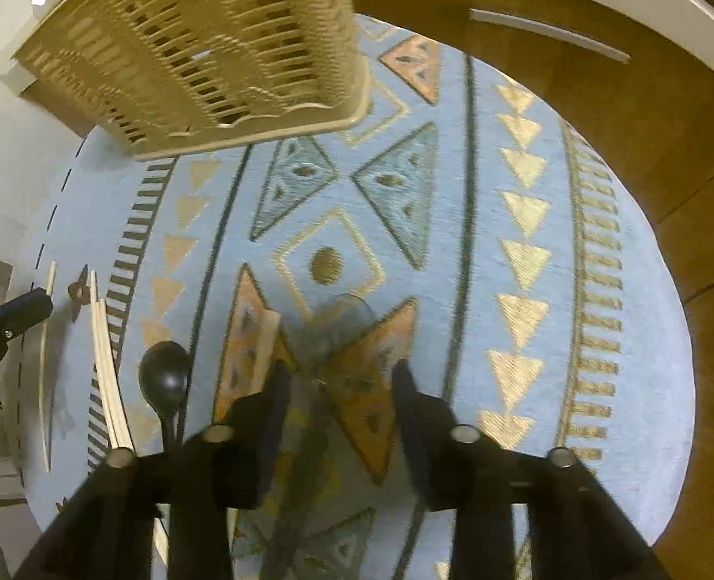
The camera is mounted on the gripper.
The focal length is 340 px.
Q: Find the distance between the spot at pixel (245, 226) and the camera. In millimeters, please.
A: About 189 millimetres
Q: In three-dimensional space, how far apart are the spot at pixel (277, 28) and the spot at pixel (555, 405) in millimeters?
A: About 226 millimetres
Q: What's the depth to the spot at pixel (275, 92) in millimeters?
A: About 157 millimetres
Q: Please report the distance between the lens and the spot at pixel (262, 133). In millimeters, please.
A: About 192 millimetres
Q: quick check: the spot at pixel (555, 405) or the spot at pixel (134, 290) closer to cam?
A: The spot at pixel (555, 405)
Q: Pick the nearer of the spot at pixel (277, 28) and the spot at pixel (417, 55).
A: The spot at pixel (277, 28)
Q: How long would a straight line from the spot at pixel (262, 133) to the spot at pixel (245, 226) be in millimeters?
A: About 63 millimetres
